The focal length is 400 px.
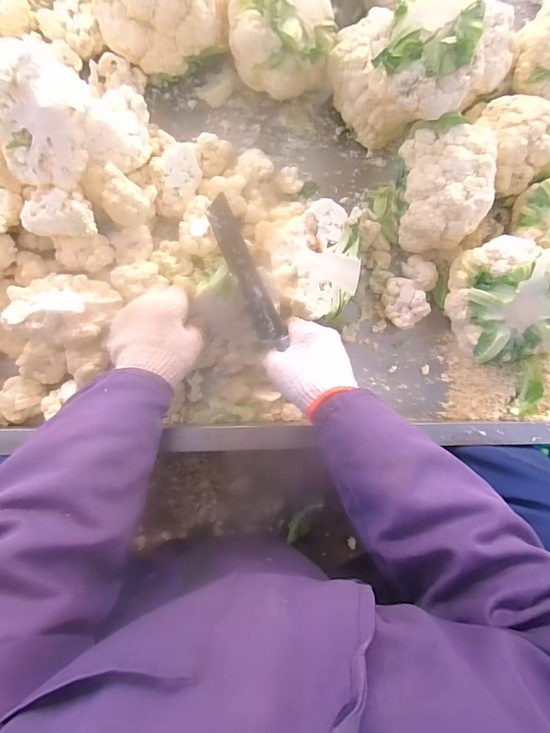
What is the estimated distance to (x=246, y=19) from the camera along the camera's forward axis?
503mm

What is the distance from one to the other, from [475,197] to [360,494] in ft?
1.30

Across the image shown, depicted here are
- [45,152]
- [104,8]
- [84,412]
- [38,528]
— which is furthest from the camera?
[104,8]

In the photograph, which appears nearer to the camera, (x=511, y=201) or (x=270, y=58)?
(x=270, y=58)

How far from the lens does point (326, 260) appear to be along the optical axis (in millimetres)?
523

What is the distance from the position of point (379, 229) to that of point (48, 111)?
0.41 meters

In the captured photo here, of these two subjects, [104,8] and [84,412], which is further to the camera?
[104,8]

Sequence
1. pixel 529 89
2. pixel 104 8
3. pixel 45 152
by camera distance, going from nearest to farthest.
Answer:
pixel 45 152 < pixel 104 8 < pixel 529 89

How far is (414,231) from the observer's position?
529 millimetres

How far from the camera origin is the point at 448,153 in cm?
48.6

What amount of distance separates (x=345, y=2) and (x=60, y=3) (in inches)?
16.70

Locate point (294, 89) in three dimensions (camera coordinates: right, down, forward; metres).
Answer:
(0.027, -0.390, 0.566)

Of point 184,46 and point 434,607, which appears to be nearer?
point 434,607

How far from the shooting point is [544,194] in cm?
53.3

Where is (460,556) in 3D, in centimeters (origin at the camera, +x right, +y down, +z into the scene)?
(14.3, 14.6, 30.5)

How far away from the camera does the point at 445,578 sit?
0.31 meters

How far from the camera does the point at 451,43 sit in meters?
0.41

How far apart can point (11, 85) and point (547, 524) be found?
0.65 metres

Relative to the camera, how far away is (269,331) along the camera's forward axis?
1.540ft

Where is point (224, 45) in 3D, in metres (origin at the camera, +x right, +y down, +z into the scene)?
(-0.068, -0.432, 0.544)

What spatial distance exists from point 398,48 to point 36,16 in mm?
488

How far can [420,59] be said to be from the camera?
0.42 m

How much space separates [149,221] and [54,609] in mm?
458
